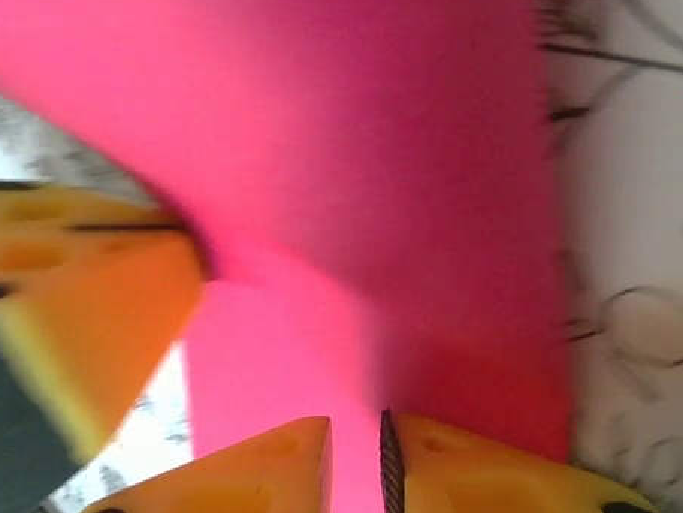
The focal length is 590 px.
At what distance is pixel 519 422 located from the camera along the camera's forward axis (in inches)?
2.98

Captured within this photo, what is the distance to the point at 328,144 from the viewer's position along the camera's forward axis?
0.075 metres

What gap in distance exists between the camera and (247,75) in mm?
80

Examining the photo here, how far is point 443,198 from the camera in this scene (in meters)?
0.067

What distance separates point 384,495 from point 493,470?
0.031m

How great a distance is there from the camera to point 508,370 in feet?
0.239

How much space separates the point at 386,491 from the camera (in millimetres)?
93

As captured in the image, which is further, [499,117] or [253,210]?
[253,210]

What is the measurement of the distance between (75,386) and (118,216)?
0.036 m

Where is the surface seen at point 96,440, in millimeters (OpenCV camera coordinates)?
(-41, 31, 101)

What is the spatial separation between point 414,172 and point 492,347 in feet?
0.078

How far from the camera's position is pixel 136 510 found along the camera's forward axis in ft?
0.212

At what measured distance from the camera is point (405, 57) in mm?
62

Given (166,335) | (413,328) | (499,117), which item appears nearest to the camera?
(499,117)

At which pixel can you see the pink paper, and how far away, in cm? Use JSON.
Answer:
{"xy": [319, 85], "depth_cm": 7.2}

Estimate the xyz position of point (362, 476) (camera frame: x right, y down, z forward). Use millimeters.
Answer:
(4, 39, 107)

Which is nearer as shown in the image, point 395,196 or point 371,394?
point 395,196

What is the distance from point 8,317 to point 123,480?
18.7 centimetres
